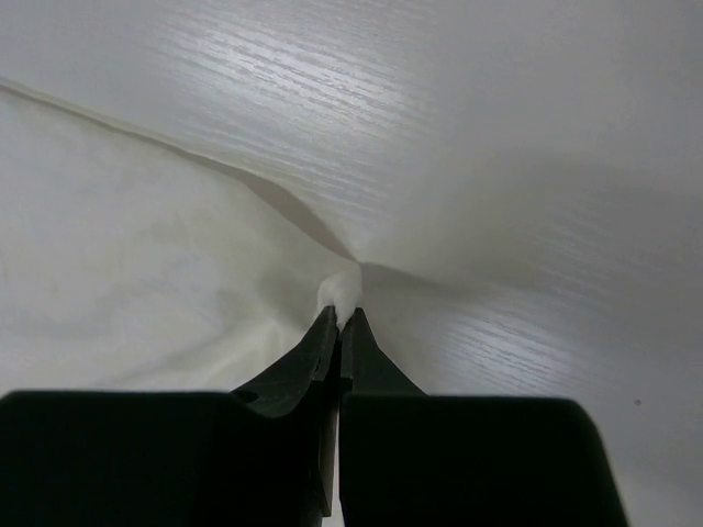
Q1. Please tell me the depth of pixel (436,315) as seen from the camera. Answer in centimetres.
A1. 15.4 centimetres.

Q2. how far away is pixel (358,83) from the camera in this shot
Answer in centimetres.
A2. 13.3 centimetres.

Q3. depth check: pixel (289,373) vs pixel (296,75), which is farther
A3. Pixel (296,75).

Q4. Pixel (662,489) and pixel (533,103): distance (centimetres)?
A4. 14.4 centimetres.

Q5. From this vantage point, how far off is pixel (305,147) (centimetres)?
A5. 14.5 centimetres.

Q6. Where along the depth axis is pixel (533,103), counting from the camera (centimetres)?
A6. 12.1 centimetres.

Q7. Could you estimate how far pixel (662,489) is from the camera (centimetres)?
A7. 15.3 centimetres.

